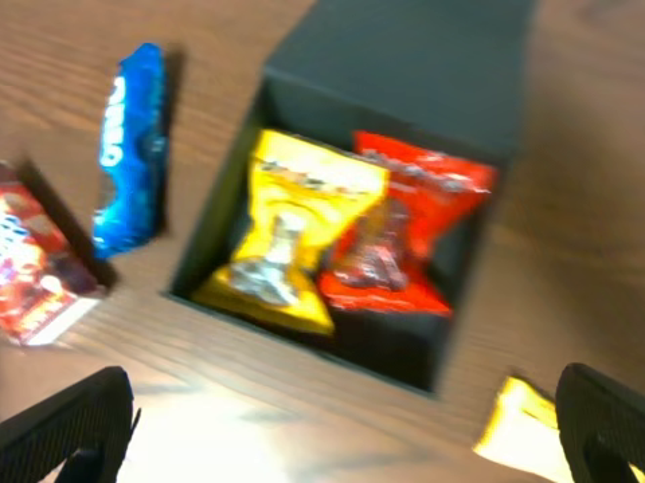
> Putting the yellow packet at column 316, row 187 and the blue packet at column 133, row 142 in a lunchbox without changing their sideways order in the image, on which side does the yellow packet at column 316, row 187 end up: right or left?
Right
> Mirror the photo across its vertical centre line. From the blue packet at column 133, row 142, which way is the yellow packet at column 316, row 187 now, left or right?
Left
